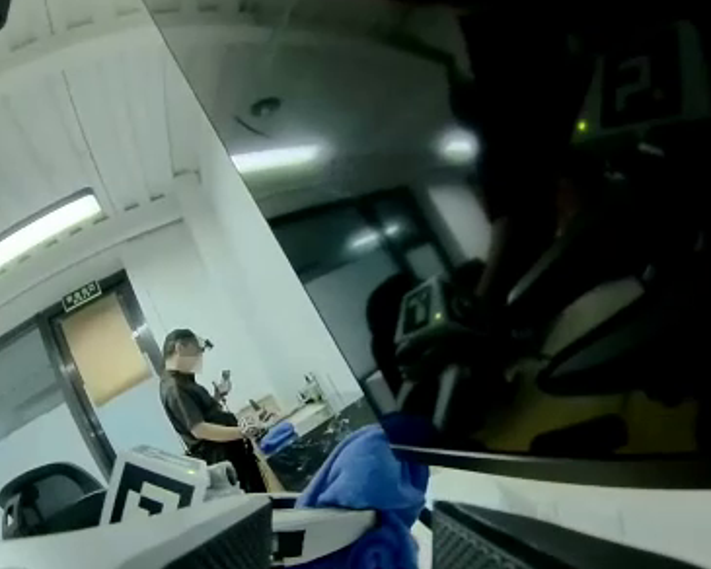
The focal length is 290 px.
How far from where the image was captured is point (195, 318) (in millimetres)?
2168

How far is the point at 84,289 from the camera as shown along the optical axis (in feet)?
6.154

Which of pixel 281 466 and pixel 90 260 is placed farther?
pixel 90 260

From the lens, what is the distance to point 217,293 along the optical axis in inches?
90.54

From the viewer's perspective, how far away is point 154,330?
2.022 meters

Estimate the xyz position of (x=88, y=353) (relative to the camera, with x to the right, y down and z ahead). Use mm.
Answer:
(-2199, 439, 1903)

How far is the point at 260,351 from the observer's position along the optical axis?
2279 millimetres

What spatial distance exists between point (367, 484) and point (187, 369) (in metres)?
1.609

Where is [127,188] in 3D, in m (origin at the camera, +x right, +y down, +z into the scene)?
(-1.682, -0.810, 1.950)

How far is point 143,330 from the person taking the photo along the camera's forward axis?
2150 millimetres

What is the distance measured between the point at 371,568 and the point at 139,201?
281.2cm

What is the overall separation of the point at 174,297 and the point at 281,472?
72.58 inches

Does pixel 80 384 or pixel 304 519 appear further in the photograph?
pixel 80 384

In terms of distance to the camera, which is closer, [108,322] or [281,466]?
[281,466]

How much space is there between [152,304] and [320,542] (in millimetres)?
2475

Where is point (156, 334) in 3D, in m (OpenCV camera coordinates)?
(-1.534, 0.316, 2.018)

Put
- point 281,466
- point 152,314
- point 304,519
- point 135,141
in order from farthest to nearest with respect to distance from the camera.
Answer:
point 152,314 → point 135,141 → point 281,466 → point 304,519

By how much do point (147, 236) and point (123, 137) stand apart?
0.857 meters

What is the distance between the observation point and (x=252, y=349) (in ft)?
7.429

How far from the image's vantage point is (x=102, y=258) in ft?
6.639

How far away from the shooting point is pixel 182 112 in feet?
5.682

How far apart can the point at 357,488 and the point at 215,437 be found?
1429mm

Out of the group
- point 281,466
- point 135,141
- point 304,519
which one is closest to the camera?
point 304,519
